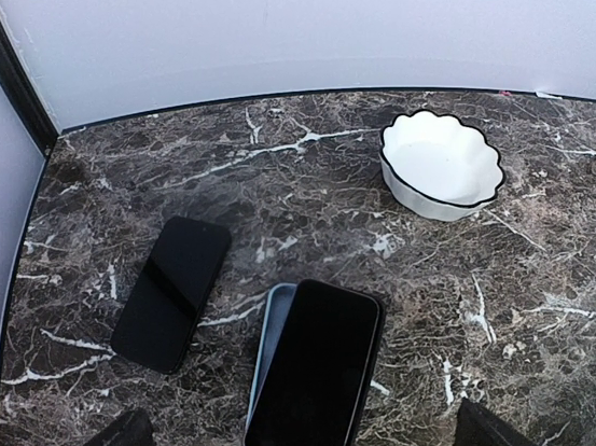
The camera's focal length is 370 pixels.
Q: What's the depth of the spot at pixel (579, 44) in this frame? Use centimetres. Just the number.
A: 46.1
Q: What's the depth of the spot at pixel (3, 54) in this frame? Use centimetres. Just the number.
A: 34.0
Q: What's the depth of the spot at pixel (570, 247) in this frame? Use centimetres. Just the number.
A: 34.9
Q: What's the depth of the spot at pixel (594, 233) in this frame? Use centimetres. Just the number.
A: 36.1
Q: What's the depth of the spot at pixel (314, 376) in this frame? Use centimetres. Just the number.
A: 25.5
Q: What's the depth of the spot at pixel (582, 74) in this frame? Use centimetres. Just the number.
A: 51.3
